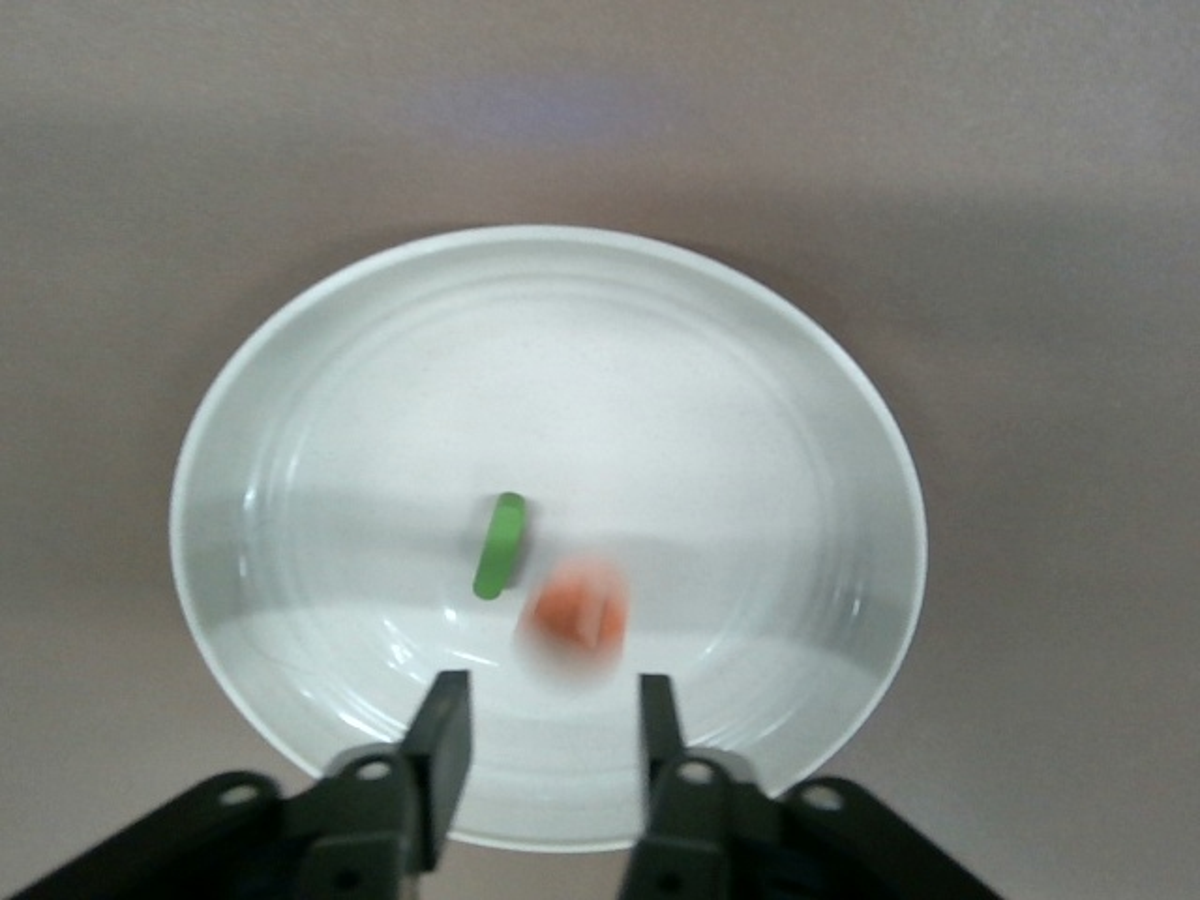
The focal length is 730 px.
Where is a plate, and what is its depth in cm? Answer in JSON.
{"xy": [750, 375], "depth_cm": 18.4}
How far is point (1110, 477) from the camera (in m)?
0.205
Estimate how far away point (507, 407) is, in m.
0.192
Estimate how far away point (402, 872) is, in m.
0.092
